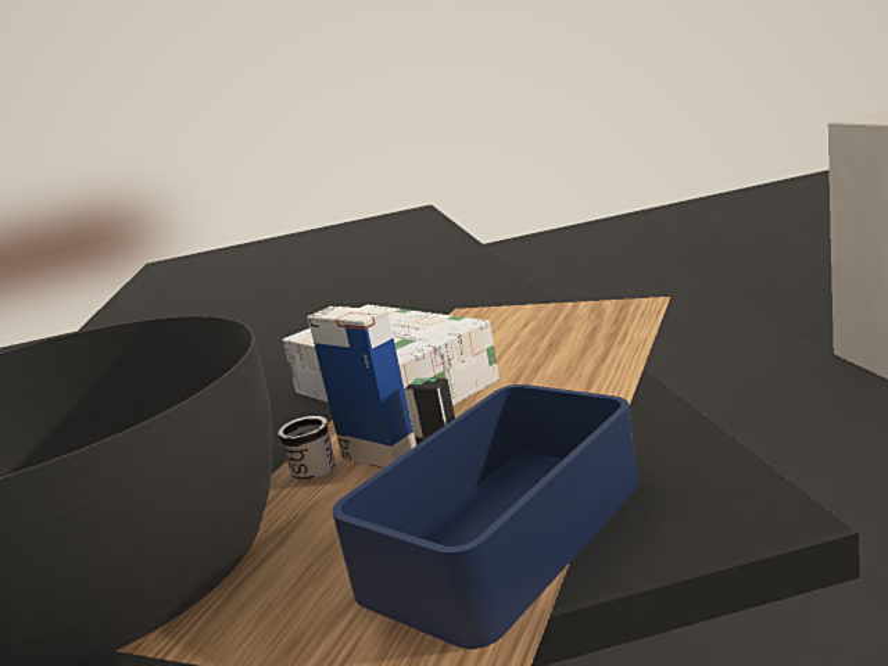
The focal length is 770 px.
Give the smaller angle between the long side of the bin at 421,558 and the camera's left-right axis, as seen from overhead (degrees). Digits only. 51
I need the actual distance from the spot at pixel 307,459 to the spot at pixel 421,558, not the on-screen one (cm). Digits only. 20
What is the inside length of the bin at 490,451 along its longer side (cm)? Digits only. 15
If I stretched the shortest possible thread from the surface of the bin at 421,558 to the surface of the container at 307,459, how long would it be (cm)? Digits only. 11
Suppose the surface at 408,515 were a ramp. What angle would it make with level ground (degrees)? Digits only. 90
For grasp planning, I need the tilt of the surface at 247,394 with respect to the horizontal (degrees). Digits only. 88
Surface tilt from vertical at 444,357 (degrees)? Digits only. 0
